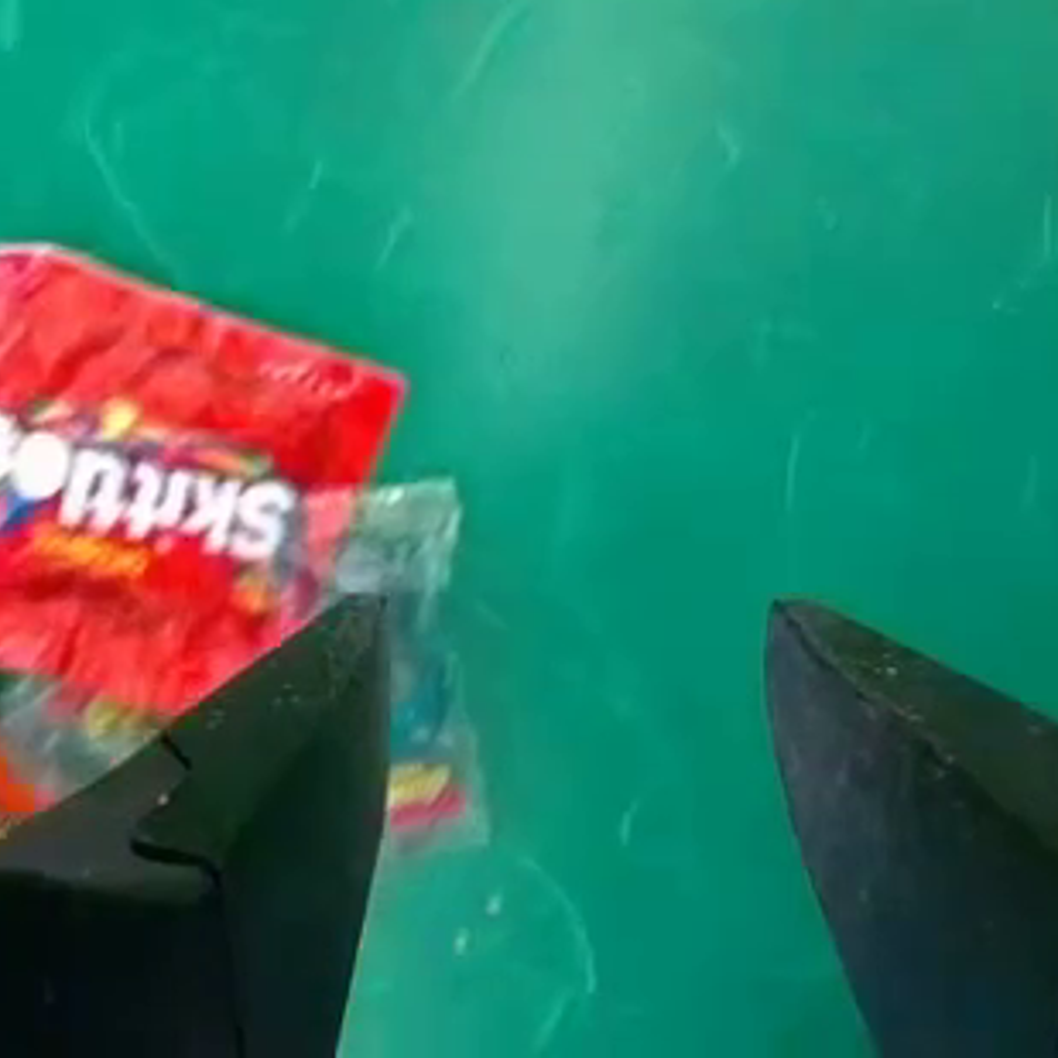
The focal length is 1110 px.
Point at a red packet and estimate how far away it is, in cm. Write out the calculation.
Pixel: (118, 542)
Endpoints: (59, 678), (197, 306)
Span in pixels = √((197 − 59)² + (678 − 306)²) = 397 px
Real span ≈ 7.2 cm
Depth = focal length × real span / span in pixels = 1110 × 7.2 / 397 = 20.1 cm
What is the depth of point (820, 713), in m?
0.09
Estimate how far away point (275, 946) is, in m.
0.07
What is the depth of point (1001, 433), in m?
0.23
